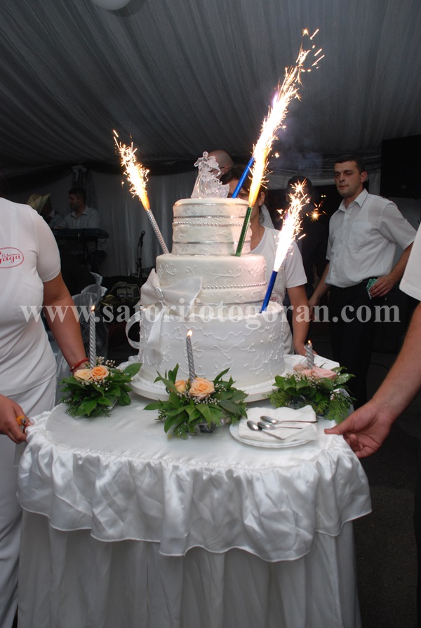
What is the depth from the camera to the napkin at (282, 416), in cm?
150.1
